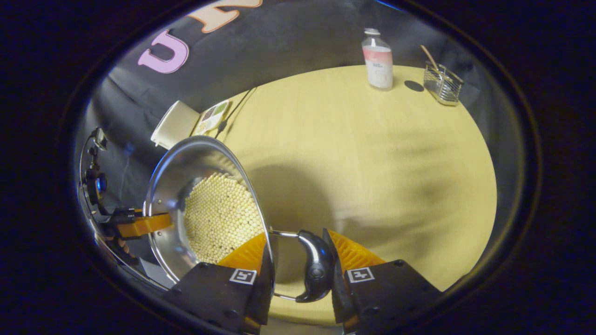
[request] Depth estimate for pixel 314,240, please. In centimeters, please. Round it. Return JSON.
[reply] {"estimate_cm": 10}
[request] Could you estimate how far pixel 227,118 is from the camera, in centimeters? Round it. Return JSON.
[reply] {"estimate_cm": 32}
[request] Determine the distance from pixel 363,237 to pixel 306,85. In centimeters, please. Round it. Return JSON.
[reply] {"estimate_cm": 31}
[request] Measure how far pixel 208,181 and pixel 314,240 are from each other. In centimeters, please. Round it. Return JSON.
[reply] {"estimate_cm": 21}
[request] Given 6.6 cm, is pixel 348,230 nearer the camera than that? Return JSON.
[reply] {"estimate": false}
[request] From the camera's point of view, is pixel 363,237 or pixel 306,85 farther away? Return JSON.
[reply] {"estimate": "pixel 306,85"}
